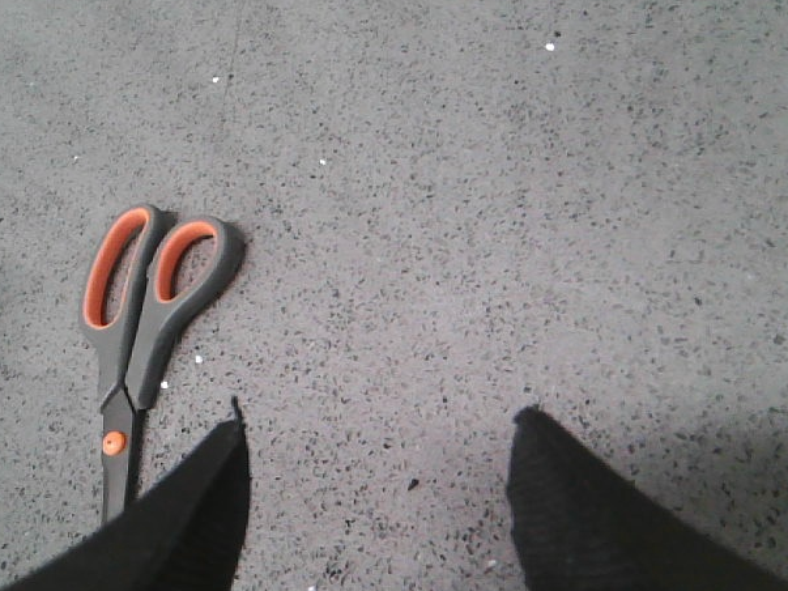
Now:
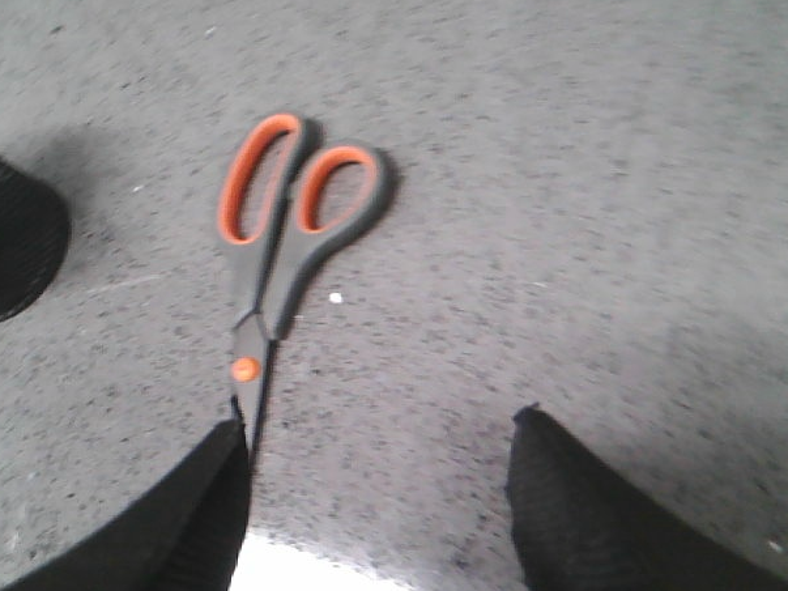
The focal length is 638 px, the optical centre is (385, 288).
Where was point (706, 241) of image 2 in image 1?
[508, 232]
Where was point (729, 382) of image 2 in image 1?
[547, 344]
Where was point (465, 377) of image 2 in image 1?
[321, 399]
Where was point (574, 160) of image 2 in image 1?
[392, 192]
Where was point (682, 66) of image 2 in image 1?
[467, 101]
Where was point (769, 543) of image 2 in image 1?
hidden
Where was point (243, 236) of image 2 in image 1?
[108, 321]
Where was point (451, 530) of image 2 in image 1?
[322, 548]
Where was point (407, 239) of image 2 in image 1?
[258, 291]
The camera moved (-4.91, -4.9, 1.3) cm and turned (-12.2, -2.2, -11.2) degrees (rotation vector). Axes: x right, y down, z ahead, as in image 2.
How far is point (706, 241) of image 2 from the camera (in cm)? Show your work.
Match in image 1: (508, 232)
Lens distortion: small
Corrected for the turn = (508, 232) rotated by (12.2, 2.2, 11.2) degrees = (561, 119)
Disparity in x = 561 - 706 = -145 px
Pixels from centre = 561 - 385 = 176 px
Depth = (focal length · move right - pixels from centre · move ahead) / disparity = (638 · (-4.91) - 176 · 1.3) / (-145) = (-3132.58 - 228.8) / (-145) = -3361.38 / (-145) = 23.2 cm
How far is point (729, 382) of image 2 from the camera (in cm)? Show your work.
Match in image 1: (547, 344)
Lens distortion: small
Corrected for the turn = (547, 344) rotated by (12.2, 2.2, 11.2) degrees = (572, 242)
Disparity in x = 572 - 729 = -157 px
Pixels from centre = 572 - 385 = 187 px
Depth = (focal length · move right - pixels from centre · move ahead) / disparity = (638 · (-4.91) - 187 · 1.3) / (-157) = (-3132.58 - 243.1) / (-157) = -3375.68 / (-157) = 21.5 cm
